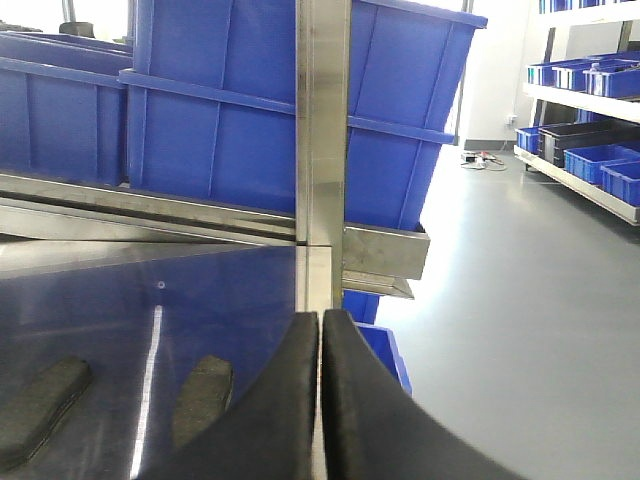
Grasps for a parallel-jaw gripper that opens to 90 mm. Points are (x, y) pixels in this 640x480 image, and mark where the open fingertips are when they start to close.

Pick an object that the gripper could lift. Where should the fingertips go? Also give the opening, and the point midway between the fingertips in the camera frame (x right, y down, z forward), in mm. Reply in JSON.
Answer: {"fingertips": [[165, 401], [239, 406]], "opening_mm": 55, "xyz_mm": [-86, 130, 362]}

